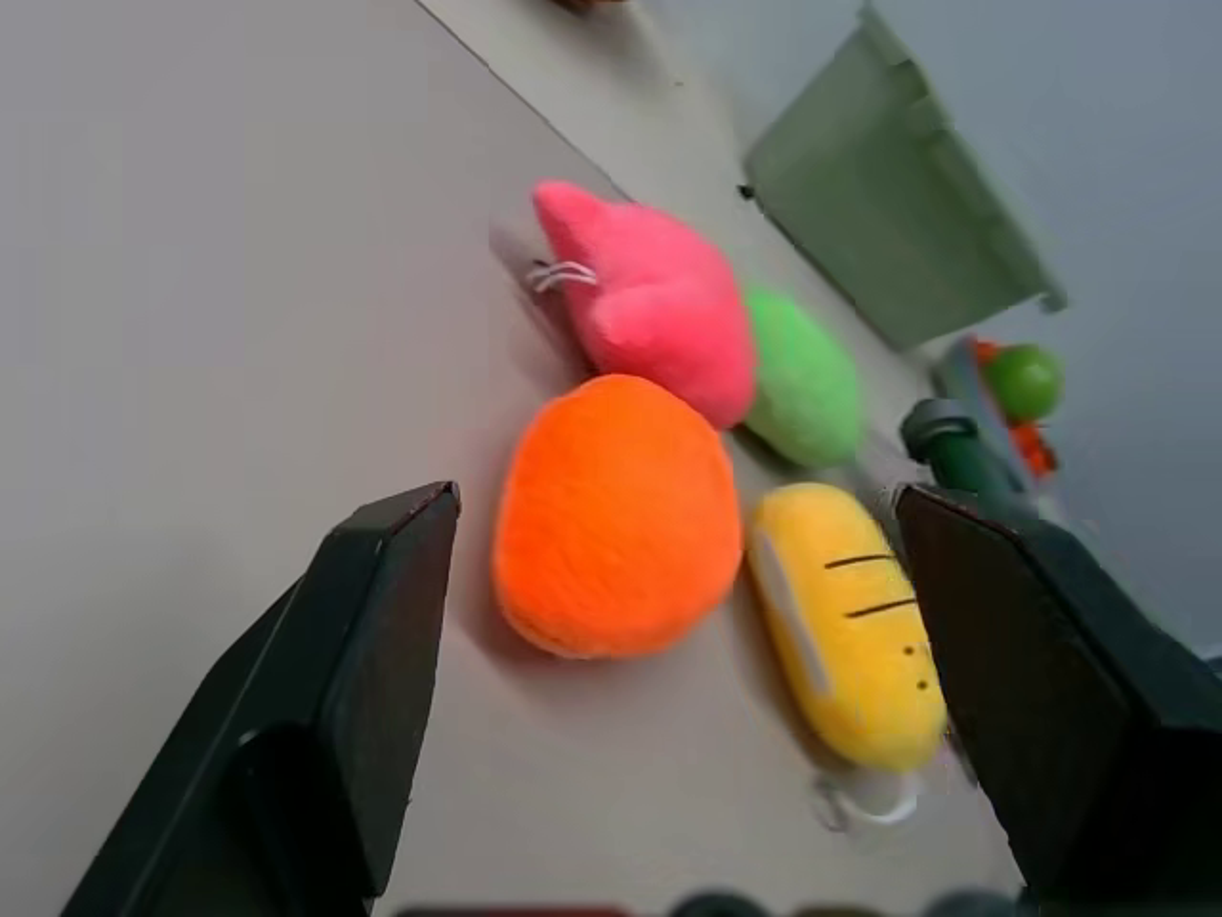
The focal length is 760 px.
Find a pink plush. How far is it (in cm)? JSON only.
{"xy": [652, 291], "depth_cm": 24.1}
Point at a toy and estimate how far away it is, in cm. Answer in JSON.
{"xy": [617, 549], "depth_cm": 17.6}
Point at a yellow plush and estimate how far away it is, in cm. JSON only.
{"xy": [842, 612], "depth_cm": 24.5}
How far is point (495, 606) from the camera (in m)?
0.183
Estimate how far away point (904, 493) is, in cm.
10.6
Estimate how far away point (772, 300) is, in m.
0.337
